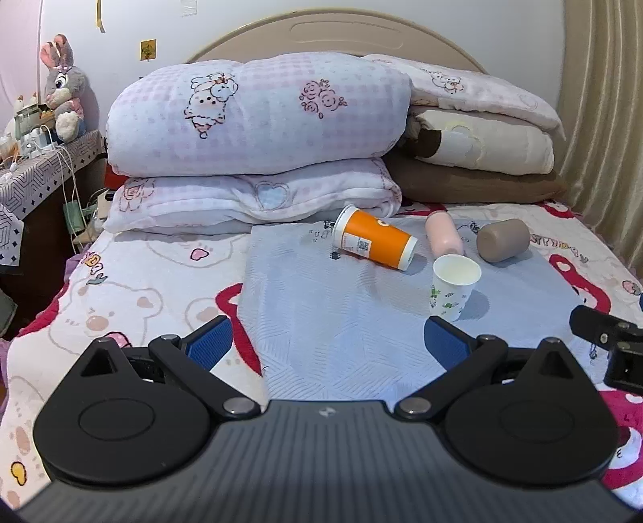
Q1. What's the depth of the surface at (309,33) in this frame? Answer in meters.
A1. ~0.841 meters

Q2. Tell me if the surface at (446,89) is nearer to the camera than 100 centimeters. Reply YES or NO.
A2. YES

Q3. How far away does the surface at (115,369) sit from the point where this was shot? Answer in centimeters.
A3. ~6.9 centimeters

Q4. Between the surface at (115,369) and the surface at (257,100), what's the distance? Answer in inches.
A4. ~20.5 inches

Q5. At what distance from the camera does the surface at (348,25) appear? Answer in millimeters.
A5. ~832 millimeters

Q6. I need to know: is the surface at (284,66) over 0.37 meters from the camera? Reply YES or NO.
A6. YES

